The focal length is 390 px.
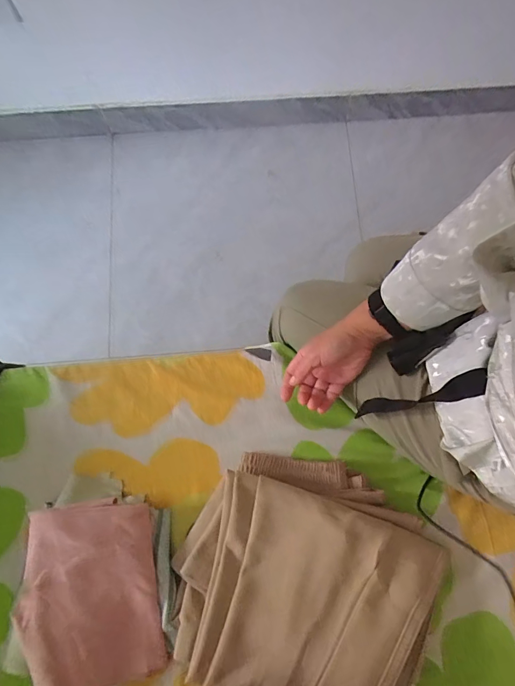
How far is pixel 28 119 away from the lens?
1621mm

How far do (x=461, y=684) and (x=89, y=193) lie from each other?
1.758m

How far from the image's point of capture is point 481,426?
393mm

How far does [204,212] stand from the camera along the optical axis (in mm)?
1464

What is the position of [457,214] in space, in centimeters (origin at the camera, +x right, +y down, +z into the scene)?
(20.2, -12.4, 39.0)

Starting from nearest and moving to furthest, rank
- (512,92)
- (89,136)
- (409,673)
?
(409,673) → (512,92) → (89,136)

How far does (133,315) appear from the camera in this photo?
128.8 cm

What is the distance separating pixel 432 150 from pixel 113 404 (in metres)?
1.358

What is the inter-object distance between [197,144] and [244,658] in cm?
163.2

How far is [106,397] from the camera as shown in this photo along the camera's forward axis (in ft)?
2.102

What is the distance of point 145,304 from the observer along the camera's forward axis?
129.8cm

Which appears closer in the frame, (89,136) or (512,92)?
(512,92)

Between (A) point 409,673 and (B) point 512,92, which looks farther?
(B) point 512,92

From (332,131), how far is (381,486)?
1.418 meters

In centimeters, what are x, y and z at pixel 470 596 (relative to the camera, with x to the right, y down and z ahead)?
(30.4, 36.3, 48.1)

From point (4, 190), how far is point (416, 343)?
5.394 feet

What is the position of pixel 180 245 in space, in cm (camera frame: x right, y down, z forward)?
(-24.8, -30.9, 139.3)

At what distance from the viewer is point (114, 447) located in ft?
1.975

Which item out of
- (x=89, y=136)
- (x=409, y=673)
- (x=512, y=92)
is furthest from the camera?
(x=89, y=136)

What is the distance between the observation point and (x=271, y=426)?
590mm

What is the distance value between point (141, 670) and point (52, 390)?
17.32 inches

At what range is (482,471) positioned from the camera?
16.23 inches

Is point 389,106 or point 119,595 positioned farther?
point 389,106
